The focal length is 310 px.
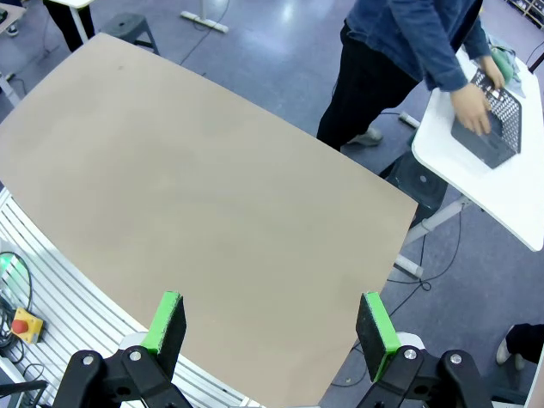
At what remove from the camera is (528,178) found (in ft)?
2.784

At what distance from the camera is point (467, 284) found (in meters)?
1.598

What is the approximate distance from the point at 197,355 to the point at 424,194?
3.828 feet

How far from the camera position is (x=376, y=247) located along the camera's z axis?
68.7 cm

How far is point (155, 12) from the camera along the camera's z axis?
2280 millimetres

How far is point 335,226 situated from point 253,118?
347mm

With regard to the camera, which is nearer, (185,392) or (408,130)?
(185,392)

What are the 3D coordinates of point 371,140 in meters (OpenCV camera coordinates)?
(0.622, -0.399, 1.855)

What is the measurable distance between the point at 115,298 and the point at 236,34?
7.345 ft

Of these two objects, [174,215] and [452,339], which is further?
[452,339]

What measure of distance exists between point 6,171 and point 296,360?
0.915 meters

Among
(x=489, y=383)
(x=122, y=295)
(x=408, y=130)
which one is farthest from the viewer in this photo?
(x=408, y=130)

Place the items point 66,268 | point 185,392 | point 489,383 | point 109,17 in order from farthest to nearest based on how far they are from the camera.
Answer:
point 109,17
point 489,383
point 66,268
point 185,392

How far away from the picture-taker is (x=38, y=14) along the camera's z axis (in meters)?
2.278

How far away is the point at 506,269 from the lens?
165.7cm

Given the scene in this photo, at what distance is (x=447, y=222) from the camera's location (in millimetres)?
1751

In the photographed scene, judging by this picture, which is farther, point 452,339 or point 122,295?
point 452,339

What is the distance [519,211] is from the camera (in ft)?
2.576

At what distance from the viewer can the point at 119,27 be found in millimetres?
1599

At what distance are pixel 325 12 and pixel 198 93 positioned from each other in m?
2.322

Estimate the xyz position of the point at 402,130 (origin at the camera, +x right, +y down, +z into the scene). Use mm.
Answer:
(899, -507, 1983)

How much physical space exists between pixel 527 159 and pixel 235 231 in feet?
3.571

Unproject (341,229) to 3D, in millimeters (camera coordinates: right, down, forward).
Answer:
(158, 58, 694)
